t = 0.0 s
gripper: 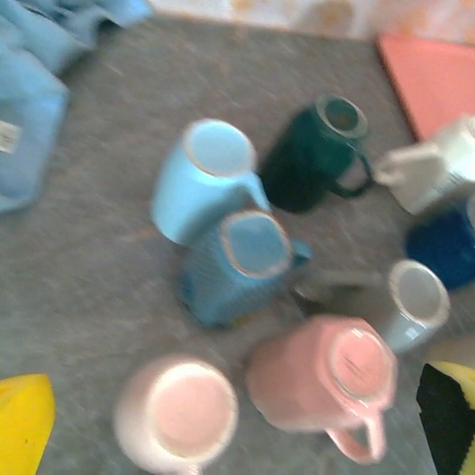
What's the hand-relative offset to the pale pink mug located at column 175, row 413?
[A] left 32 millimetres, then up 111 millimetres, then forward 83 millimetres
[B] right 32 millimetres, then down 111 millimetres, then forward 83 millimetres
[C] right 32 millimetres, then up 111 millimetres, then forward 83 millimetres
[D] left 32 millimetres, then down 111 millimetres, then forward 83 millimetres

[D]

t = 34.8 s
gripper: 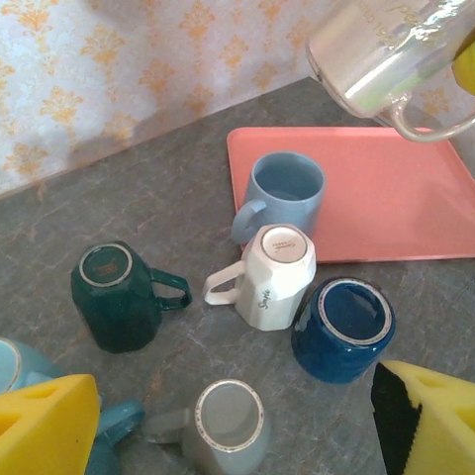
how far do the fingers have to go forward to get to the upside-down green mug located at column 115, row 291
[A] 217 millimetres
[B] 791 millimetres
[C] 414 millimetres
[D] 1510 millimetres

[A]

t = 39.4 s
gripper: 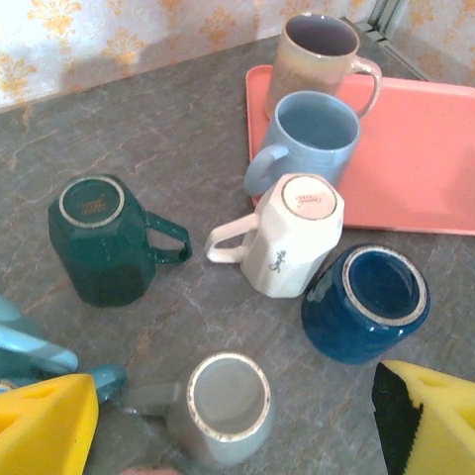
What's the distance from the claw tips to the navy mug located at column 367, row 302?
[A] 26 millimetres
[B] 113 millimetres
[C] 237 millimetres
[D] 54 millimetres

[C]

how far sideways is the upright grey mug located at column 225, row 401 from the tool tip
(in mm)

Left 4 millimetres

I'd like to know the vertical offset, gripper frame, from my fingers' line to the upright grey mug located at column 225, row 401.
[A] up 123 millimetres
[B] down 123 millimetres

[B]

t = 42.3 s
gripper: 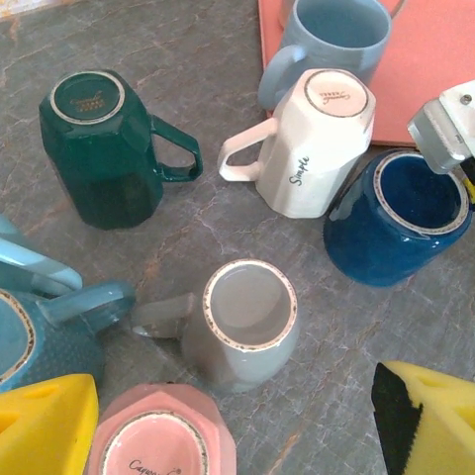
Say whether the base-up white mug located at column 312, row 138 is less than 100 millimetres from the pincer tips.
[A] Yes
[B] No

[B]

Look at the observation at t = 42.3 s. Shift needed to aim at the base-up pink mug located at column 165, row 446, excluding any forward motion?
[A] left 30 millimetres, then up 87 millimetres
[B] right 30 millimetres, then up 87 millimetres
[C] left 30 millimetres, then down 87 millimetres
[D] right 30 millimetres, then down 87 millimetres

[C]

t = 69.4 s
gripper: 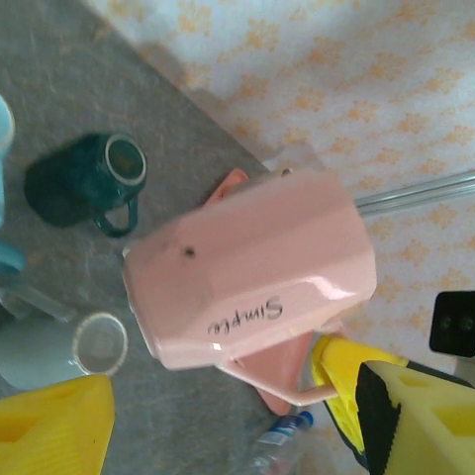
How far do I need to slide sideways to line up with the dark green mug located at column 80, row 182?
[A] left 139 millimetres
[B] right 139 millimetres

[A]

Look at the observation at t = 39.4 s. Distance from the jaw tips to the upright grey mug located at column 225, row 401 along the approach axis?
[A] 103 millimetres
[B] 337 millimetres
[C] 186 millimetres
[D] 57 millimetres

[A]

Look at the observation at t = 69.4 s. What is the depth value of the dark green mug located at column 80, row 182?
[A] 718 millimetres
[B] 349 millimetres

[B]

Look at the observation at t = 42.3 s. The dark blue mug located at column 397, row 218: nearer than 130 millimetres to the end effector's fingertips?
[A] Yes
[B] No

[B]

